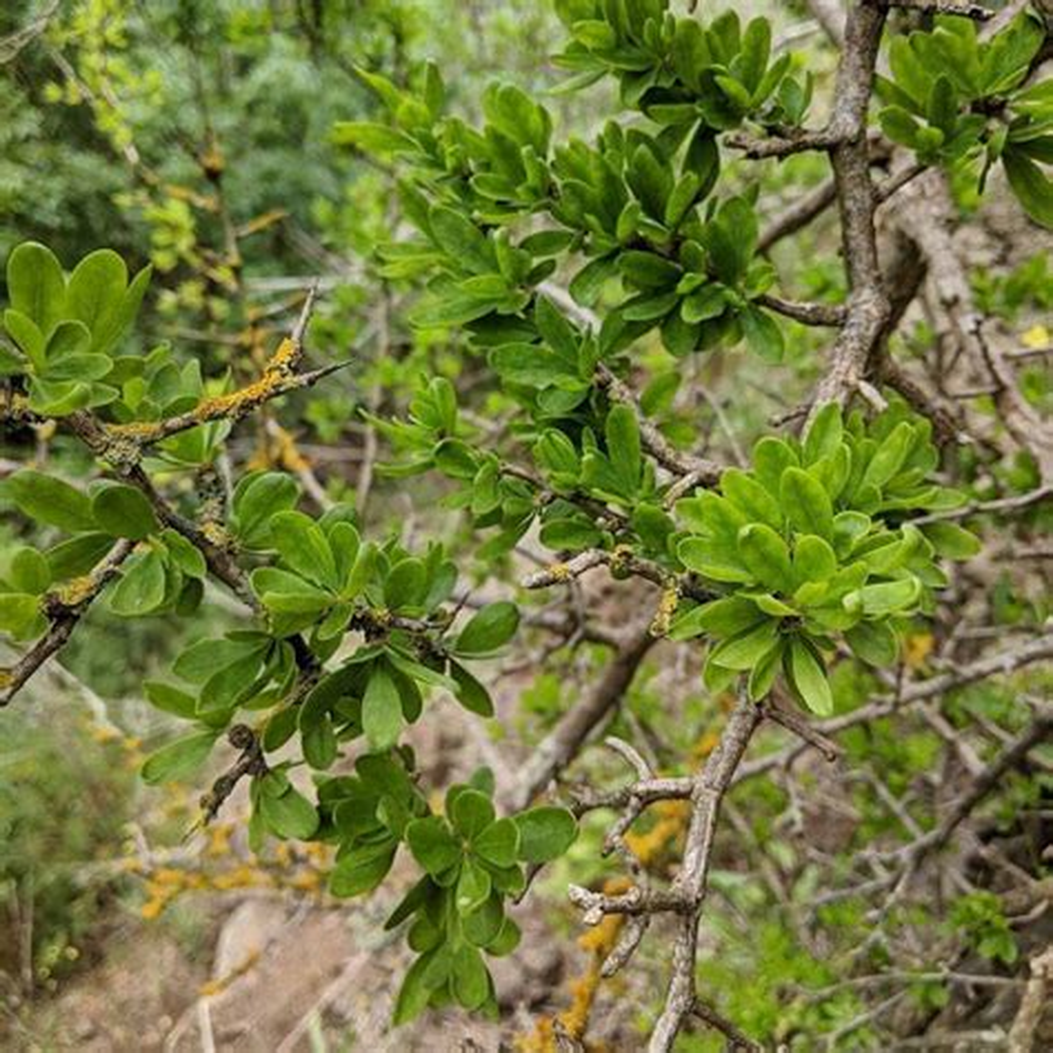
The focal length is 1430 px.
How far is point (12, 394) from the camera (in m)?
0.32
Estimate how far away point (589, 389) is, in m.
0.40
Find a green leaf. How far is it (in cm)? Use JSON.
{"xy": [98, 296], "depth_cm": 32.9}
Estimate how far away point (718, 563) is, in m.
0.33
